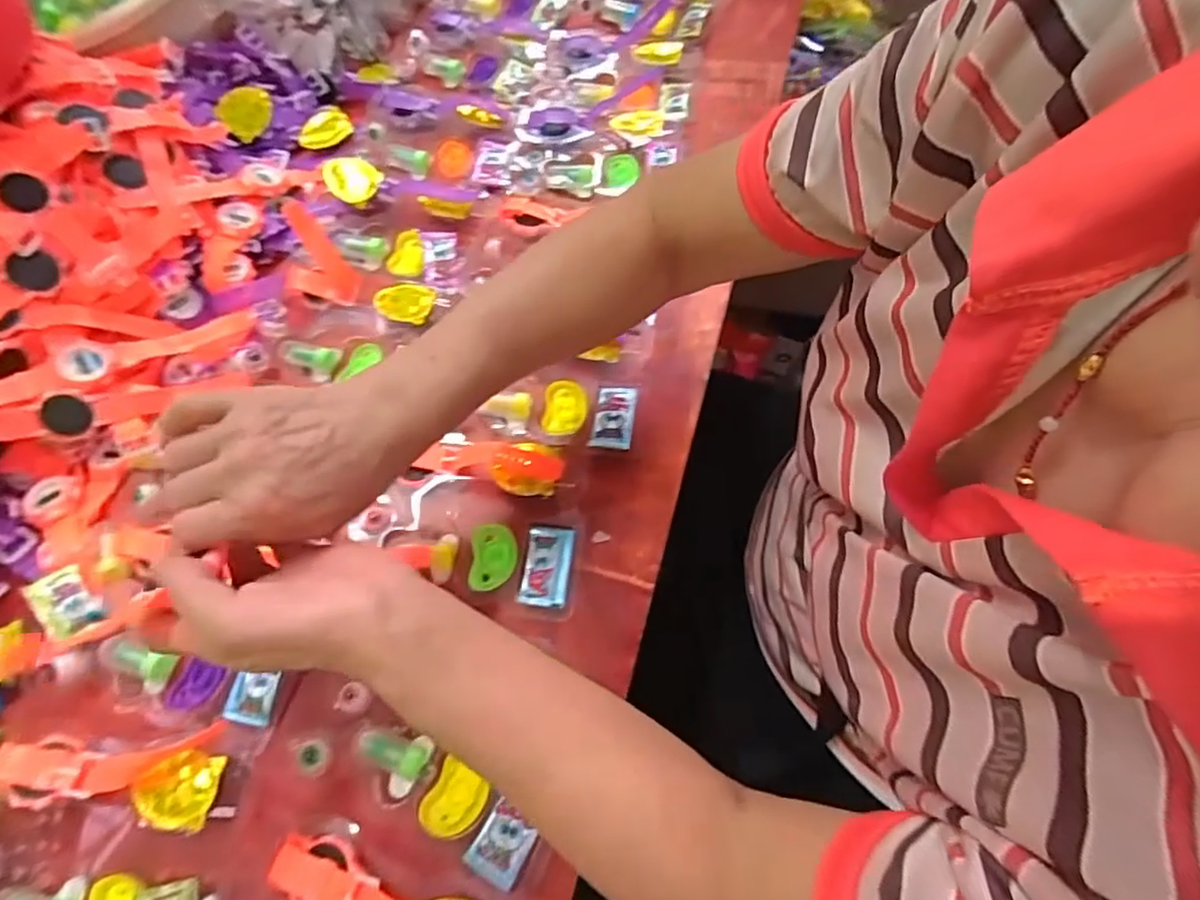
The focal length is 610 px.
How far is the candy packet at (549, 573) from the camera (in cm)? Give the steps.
Edge pixels: (553, 526), (540, 608)
True size ≈ 5.8 cm
Size in the image = √((553 − 540)² + (608 − 526)²) = 83 px
Distance from the camera = focal length × true size ÷ size in the image = 610 × 5.8 ÷ 83 = 42.6 cm
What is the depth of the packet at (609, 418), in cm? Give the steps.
Edge pixels: (619, 386), (608, 450)
True size ≈ 5.0 cm
Size in the image = √((619 − 608)² + (450 − 386)²) = 65 px
Distance from the camera = focal length × true size ÷ size in the image = 610 × 5.0 ÷ 65 = 46.9 cm
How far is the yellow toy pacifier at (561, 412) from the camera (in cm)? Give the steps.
Edge pixels: (564, 379), (564, 437)
True size ≈ 4.5 cm
Size in the image = 437 − 379 = 58 px
Distance from the camera = focal length × true size ÷ size in the image = 610 × 4.5 ÷ 58 = 47.3 cm
